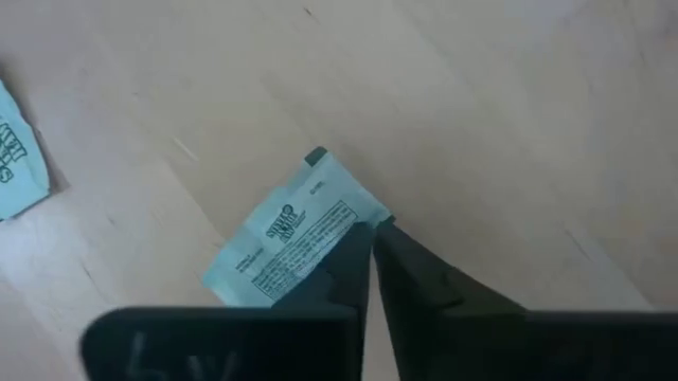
The point at (155, 166) or the point at (555, 158): which one is farther away from the camera?
Answer:
Of the point at (155, 166) and the point at (555, 158), the one farther from the camera is the point at (155, 166).
From the camera, how far is the point at (52, 150)? [centimeters]
Answer:
In camera coordinates, the point at (52, 150) has a depth of 11 cm.
Need depth of the point at (21, 23) from the camera. [centimeters]
Answer:
Relative to the camera, the point at (21, 23) sits at a depth of 10 cm.
What is the direct line distance between the point at (555, 158) and the point at (191, 232)? [centimeters]
Answer:
Between the point at (555, 158) and the point at (191, 232), the distance is 10 cm.
What depth does the camera see the point at (58, 74) at? [centimeters]
Answer:
The distance between the lens and the point at (58, 74) is 10 cm.
